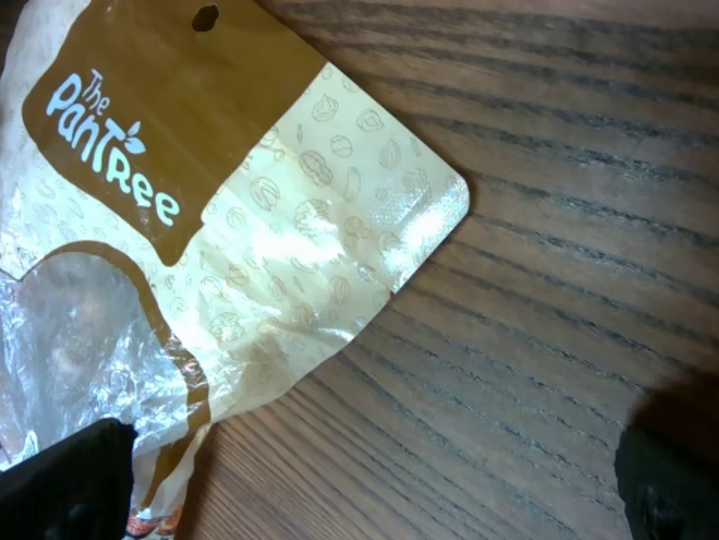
hand lateral shift for the snack bag at (216,207): Left by 4 cm.
end effector to the snack bag at (216,207) axial: 3 cm.
